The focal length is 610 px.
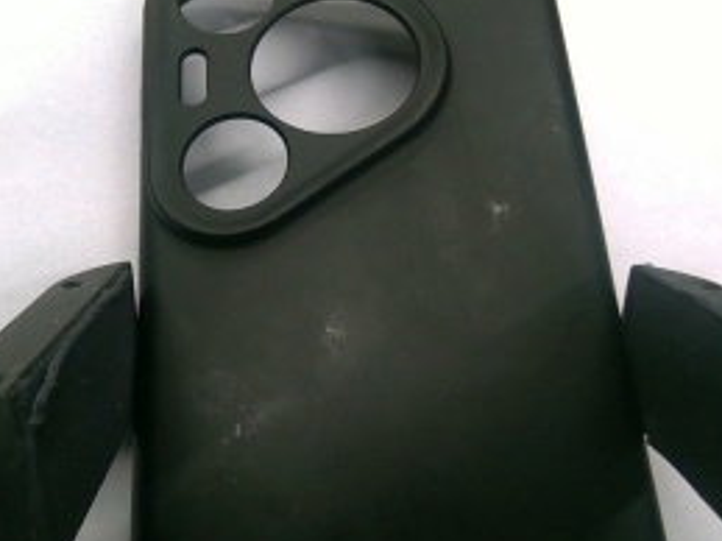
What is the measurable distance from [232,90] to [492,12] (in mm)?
46

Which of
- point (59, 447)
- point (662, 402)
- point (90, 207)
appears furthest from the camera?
point (90, 207)

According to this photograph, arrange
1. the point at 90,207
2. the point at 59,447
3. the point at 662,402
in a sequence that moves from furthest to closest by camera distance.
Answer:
the point at 90,207
the point at 662,402
the point at 59,447

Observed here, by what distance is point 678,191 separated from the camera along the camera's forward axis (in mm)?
123

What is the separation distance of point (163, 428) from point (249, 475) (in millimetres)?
14

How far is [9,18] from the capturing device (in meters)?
0.122

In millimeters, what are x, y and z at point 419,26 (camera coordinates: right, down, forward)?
(9, -40, 102)

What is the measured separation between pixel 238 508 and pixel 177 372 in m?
0.021

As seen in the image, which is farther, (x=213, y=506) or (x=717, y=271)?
(x=717, y=271)

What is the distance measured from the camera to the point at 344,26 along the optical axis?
0.115 m

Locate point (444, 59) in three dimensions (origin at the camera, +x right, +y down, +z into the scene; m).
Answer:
(0.013, -0.034, 0.101)

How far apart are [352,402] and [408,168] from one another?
0.037 metres

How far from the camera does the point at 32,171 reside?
0.360 feet

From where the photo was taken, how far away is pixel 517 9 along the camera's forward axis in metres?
0.106

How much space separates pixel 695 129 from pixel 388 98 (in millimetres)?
66

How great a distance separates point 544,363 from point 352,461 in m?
0.031

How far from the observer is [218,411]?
3.36 inches

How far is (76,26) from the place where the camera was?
123 mm

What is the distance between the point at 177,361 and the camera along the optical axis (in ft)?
0.287

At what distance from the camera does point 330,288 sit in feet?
0.298

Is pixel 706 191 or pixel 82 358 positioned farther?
pixel 706 191

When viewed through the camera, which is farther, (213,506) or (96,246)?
(96,246)

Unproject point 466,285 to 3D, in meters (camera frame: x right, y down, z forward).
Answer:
(0.016, 0.002, 0.092)
